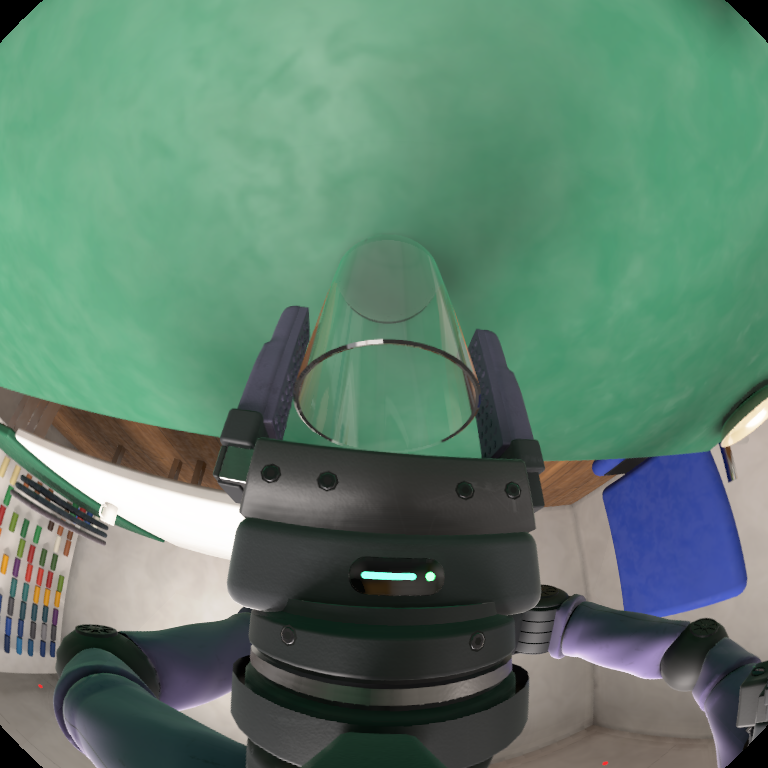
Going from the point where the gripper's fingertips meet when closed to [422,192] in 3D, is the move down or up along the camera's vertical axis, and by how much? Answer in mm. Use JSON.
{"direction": "up", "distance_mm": 71}

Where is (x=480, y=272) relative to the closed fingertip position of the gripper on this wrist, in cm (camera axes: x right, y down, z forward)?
(5.2, -4.2, 3.5)

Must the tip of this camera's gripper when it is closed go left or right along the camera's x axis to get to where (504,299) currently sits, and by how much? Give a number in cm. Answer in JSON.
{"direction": "right", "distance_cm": 7.1}

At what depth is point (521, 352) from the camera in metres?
0.211

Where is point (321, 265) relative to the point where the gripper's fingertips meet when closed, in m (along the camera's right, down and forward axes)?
(-0.038, -0.044, 0.034)

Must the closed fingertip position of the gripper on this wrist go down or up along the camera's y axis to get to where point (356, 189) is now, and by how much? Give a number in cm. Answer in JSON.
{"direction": "up", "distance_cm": 7.2}

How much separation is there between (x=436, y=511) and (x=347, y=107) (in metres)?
0.155

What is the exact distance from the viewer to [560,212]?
12.9 cm

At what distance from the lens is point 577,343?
20.1 cm

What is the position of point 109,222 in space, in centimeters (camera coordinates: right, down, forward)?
(-17.4, -10.2, 12.2)

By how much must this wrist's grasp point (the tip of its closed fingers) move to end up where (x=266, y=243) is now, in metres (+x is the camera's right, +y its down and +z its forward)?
(-0.068, -0.055, 0.021)

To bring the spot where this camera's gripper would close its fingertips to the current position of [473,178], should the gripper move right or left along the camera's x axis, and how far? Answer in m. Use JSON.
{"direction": "right", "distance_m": 0.040}

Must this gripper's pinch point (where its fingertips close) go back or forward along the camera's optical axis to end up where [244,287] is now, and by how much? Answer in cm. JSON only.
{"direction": "forward", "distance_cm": 4.3}

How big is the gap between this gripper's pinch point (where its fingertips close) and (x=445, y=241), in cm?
6.5

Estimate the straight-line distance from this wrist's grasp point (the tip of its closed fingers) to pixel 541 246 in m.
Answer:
0.103

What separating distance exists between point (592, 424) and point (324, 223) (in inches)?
12.89

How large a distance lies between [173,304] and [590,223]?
27.0cm

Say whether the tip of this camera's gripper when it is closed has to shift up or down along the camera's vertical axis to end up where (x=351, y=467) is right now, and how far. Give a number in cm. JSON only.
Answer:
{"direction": "down", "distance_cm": 4.1}

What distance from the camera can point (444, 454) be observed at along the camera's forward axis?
0.331 metres

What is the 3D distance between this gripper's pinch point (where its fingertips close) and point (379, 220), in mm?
62
